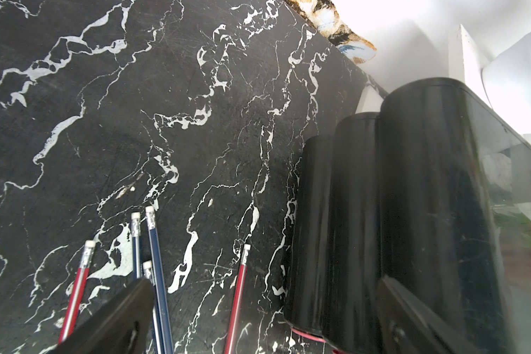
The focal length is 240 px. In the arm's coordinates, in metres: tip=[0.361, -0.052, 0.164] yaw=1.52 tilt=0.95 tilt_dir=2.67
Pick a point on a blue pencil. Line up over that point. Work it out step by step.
Blue pencil: pixel (169, 352)
Going straight down, the gripper lands at: (184, 270)
Offset right in the picture: about -0.006 m
Offset up in the picture: about -0.057 m
Picture right, in the arm's axes = (cos(yaw), sin(yaw)) = (cos(1.52), sin(1.52)) = (0.051, 0.999)
Picture up, in the arm's axes = (-sin(yaw), cos(yaw)) = (-0.999, 0.051)
Move = offset right * picture right + offset up * picture up = -0.006 * (0.051, 0.999) + (-0.057) * (-0.999, 0.051) = (0.057, -0.009) m
Goal = tip + move = (0.361, -0.052) + (0.057, -0.009) = (0.418, -0.061) m
Length of the move = sqrt(0.057^2 + (-0.009)^2) = 0.058 m
Lined up before the move (within 0.02 m)? 0.058 >= 0.02, so no
